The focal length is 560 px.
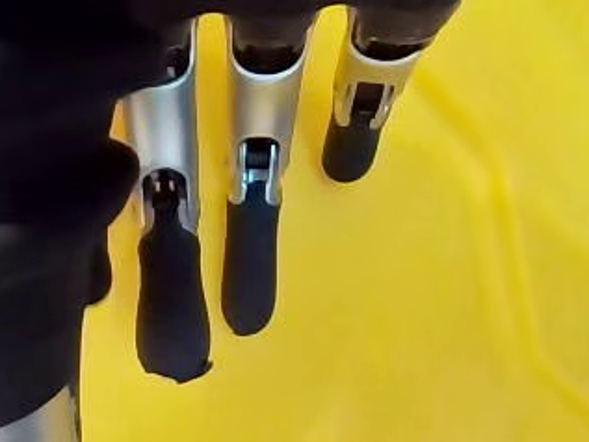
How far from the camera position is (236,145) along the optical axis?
132mm

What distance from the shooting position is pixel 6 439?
0.173 feet

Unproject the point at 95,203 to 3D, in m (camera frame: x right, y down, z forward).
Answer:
(-0.019, -0.002, 0.052)

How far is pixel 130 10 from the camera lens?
0.052 metres

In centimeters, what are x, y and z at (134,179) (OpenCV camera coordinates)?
(-1.8, -0.5, 6.2)

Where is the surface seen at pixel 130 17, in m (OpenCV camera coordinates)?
(-0.015, -0.019, 0.052)

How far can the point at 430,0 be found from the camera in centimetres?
9.6

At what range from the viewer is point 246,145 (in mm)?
132

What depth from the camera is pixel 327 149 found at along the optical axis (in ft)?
0.485

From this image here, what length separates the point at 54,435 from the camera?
0.057m

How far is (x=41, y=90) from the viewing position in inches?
1.71

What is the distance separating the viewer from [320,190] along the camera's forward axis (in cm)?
16.3
